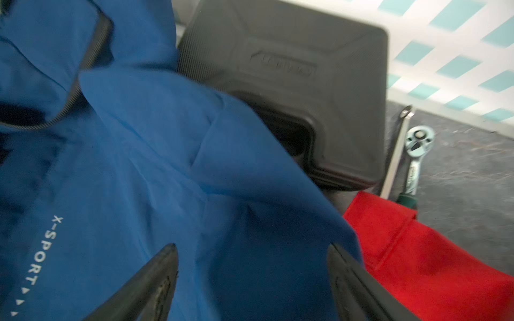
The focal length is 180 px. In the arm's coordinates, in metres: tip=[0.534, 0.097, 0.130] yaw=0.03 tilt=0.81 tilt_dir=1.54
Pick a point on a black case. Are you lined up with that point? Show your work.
Black case: pixel (295, 59)
Spot straight below the gripper: (249, 246)
Error right in the picture ≈ 0.047 m
Error up in the picture ≈ 0.176 m
Picture right, in the arm's axes = (cos(yaw), sin(yaw)) = (cos(0.03), sin(0.03)) = (1.000, 0.030)
Picture up, in the arm's axes = (-sin(yaw), cos(yaw)) = (-0.030, 1.000)
Move = error right * picture right + error up * picture up = 0.047 * (1.000, 0.030) + 0.176 * (-0.030, 1.000) = (0.042, 0.177) m
Target = tip + move = (0.534, 0.097) + (0.042, 0.177) = (0.576, 0.274) m
Length of the move = sqrt(0.042^2 + 0.177^2) = 0.182 m
Lined up (within 0.02 m)? 0.182 >= 0.02, so no
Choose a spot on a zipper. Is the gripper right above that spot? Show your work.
Zipper: pixel (104, 25)
Spot straight below the gripper: (249, 246)
Error right in the picture ≈ -0.122 m
Error up in the picture ≈ 0.156 m
Picture right, in the arm's axes = (cos(yaw), sin(yaw)) = (cos(0.03), sin(0.03)) = (1.000, 0.030)
Picture up, in the arm's axes = (-sin(yaw), cos(yaw)) = (-0.030, 1.000)
Move = error right * picture right + error up * picture up = -0.122 * (1.000, 0.030) + 0.156 * (-0.030, 1.000) = (-0.127, 0.152) m
Target = tip + move = (0.534, 0.097) + (-0.127, 0.152) = (0.407, 0.249) m
Length of the move = sqrt((-0.127)^2 + 0.152^2) = 0.198 m
Lined up (within 0.02 m)? 0.198 >= 0.02, so no
